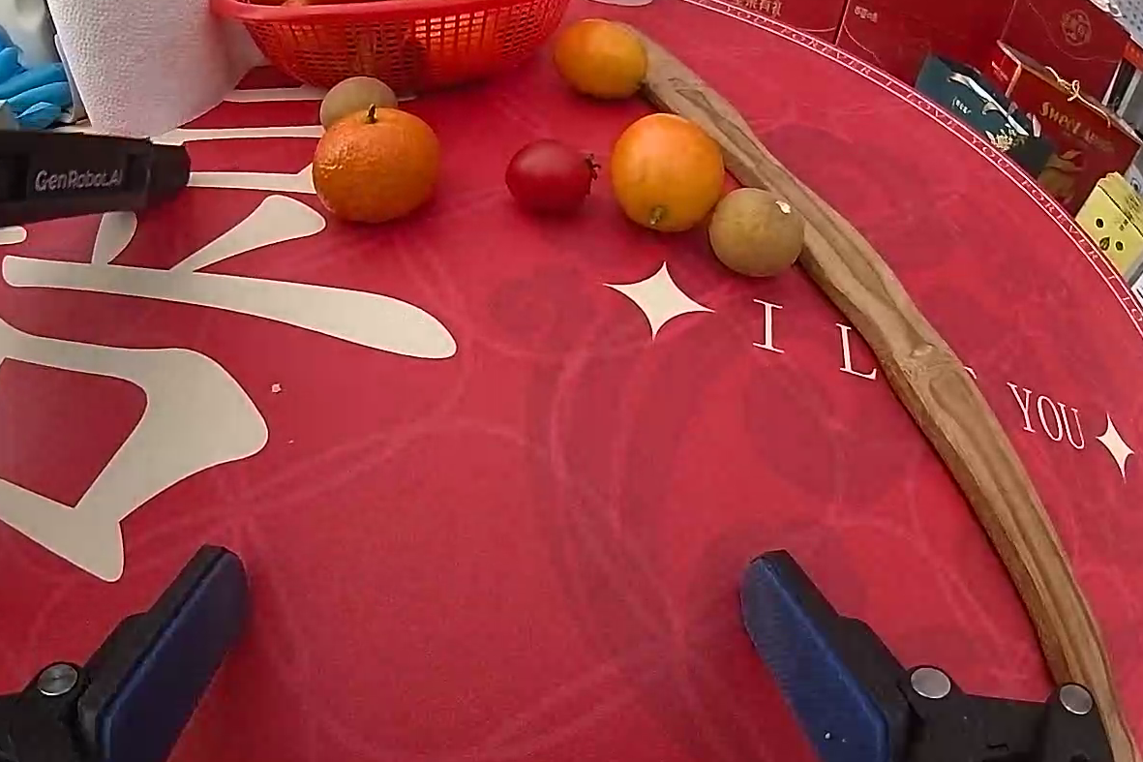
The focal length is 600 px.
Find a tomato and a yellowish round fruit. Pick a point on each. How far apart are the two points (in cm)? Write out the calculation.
Tomato: pixel (548, 176), depth ≈ 16.2 cm
Yellowish round fruit: pixel (753, 233), depth ≈ 14.6 cm
Difference in the image plane ≈ 5.7 cm
Depth difference = 16.2 - 14.6 = 1.6 cm
Total distance = √(difference in the image plane² + depth difference²) = √(5.7² + 1.6²) = 5.9 cm
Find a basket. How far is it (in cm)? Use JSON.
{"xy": [440, 41], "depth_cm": 18.5}
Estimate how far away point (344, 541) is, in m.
0.117
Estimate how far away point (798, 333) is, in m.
0.150
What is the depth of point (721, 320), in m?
0.153
